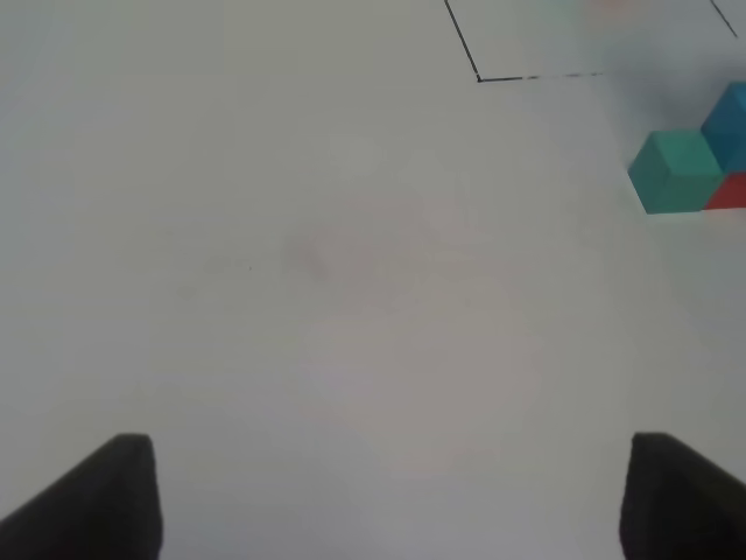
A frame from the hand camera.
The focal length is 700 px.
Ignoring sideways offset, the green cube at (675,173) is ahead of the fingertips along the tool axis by 34 cm.
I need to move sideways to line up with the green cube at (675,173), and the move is 19 cm to the right.
